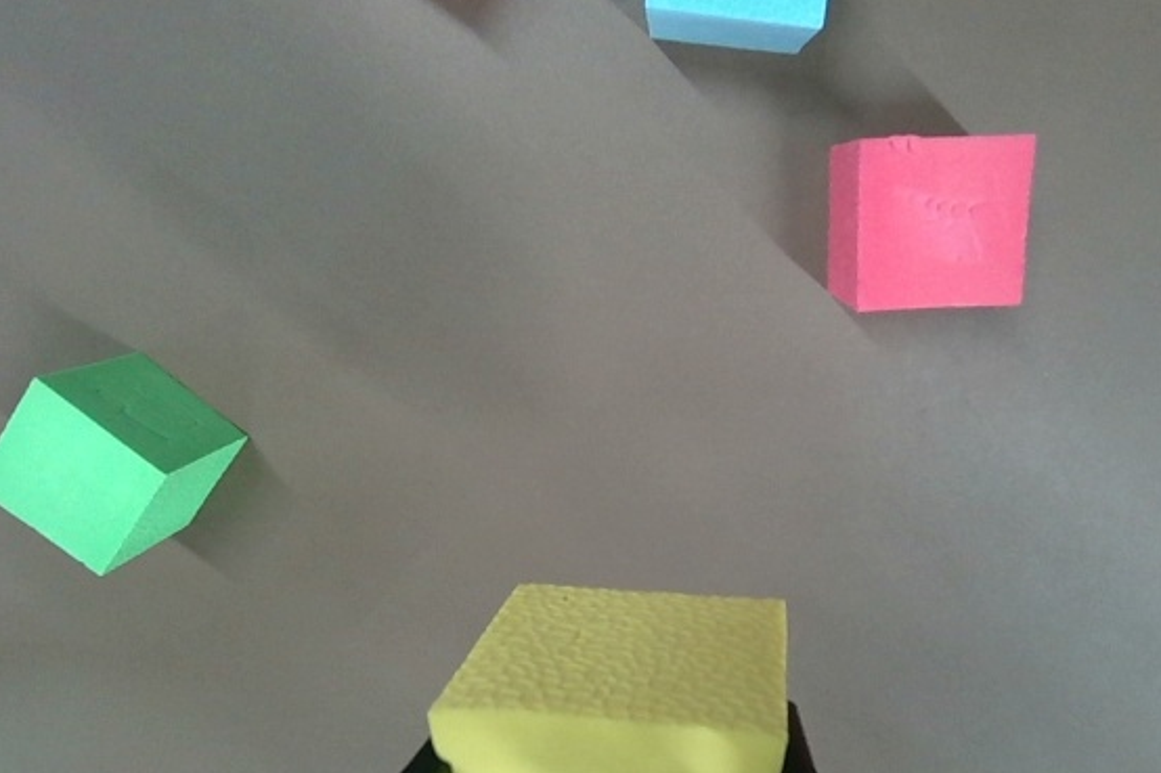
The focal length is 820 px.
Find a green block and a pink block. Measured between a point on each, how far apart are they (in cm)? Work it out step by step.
Green block: pixel (110, 449), depth ≈ 32.1 cm
Pink block: pixel (929, 212), depth ≈ 28.8 cm
Gap in the image plane ≈ 32.7 cm
Depth gap = 32.1 - 28.8 = 3.3 cm
Straight-line distance = sqrt(gap in the image plane^2 + depth gap^2) = sqrt(32.7^2 + 3.3^2) = 32.9 cm
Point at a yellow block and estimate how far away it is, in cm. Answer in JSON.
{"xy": [608, 727], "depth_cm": 12.6}
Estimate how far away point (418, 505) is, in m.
0.39
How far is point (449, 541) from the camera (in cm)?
39.7
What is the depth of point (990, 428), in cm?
37.5
